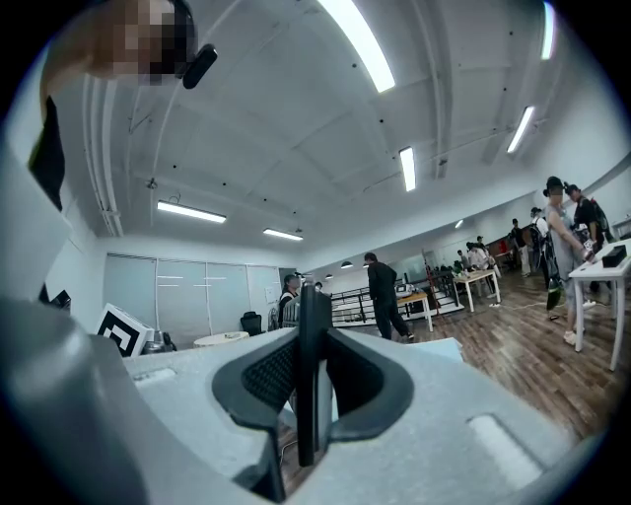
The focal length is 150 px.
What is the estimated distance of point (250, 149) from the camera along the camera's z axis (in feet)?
6.847

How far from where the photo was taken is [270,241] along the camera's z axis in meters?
4.668

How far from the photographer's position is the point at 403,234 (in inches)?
142.25

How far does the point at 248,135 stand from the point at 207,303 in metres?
3.285

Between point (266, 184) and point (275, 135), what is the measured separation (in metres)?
1.185

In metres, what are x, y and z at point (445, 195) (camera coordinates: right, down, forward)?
(3.293, -1.488, 3.031)

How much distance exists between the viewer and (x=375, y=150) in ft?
8.118

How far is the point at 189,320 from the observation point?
2.303m

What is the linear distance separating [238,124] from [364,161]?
2.420 metres

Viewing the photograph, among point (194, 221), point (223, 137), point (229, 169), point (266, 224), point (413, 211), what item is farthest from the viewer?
point (266, 224)

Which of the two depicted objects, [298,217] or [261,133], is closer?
[261,133]

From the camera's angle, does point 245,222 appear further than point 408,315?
Yes

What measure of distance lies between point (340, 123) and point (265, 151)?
1325mm

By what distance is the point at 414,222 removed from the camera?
347.1 centimetres

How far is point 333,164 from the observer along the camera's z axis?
108.83 inches

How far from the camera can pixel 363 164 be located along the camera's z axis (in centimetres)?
283.3

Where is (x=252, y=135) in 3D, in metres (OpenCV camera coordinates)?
(-1.014, -1.832, 1.860)

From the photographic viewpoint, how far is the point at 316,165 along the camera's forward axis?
2.726 m

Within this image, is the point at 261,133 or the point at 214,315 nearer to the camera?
the point at 261,133

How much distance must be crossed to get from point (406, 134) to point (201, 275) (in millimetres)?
5014

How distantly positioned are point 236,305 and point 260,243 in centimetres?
195.5

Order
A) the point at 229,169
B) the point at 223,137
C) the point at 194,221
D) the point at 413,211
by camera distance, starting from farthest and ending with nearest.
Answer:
the point at 413,211, the point at 194,221, the point at 229,169, the point at 223,137

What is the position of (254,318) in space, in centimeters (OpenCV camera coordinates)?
(-146.5, 151.0, 315.1)
